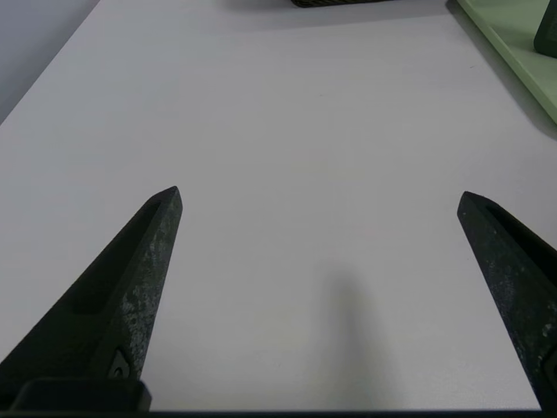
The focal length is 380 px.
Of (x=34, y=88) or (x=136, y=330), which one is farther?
(x=34, y=88)

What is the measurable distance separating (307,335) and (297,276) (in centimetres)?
3.2

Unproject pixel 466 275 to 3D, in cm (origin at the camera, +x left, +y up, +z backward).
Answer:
(-9.4, -3.3, -18.2)

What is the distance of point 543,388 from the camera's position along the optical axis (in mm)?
80

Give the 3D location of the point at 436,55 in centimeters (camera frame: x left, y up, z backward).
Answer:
(-13.8, 13.4, -32.0)

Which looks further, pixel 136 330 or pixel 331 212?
pixel 331 212

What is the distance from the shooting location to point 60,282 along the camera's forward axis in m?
0.207

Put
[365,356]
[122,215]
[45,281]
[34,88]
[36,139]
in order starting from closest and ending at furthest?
[365,356] → [45,281] → [122,215] → [36,139] → [34,88]

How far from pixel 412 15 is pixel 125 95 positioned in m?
0.291

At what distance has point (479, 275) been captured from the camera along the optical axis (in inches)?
7.10

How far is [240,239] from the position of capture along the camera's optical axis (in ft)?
0.697

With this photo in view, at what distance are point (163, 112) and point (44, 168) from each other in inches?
3.81

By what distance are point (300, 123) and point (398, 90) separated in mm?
85

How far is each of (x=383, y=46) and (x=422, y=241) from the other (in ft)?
0.720

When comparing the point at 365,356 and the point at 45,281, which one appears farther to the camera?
the point at 45,281

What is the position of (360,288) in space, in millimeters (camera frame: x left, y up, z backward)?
(-41, -40, -184)

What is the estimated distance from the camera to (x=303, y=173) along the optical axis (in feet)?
0.793

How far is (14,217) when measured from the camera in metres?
0.245

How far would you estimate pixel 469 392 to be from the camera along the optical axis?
14.8 centimetres

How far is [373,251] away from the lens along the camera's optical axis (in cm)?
19.7

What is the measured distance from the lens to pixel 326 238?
0.206m

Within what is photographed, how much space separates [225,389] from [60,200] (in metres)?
0.173

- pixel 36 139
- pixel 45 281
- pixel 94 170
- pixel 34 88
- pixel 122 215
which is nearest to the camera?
pixel 45 281
